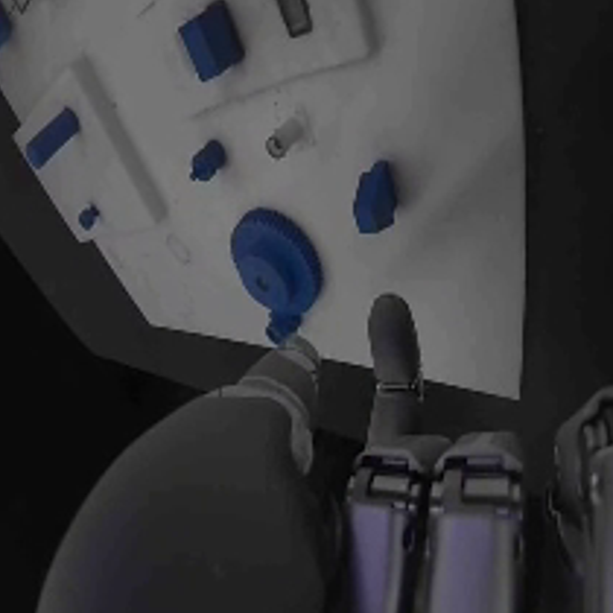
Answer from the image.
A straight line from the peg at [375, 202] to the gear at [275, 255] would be 8 centimeters long.
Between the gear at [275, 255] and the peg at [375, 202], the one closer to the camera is the peg.
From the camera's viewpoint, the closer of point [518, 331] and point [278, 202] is point [518, 331].
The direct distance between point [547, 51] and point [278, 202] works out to 15 centimeters.
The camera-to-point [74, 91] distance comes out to 22 centimeters.
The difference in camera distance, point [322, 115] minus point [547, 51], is 6 centimeters.
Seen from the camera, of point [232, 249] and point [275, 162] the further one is point [232, 249].
